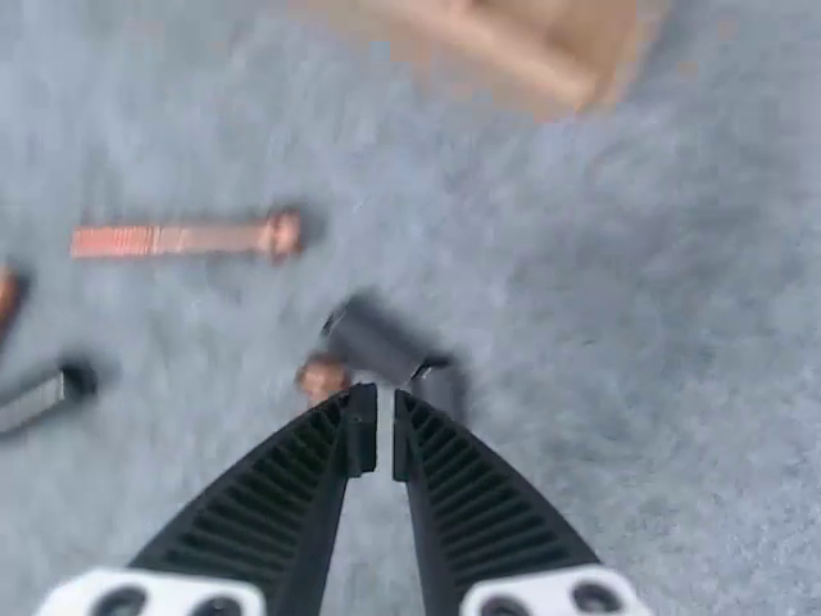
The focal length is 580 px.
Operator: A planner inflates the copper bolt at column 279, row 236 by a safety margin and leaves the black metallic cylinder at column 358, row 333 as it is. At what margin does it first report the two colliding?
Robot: 23 mm
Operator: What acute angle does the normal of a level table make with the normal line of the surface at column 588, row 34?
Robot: 86 deg
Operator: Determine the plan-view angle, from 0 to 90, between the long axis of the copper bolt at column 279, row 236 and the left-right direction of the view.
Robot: 5 deg
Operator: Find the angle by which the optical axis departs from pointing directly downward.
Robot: 14 deg
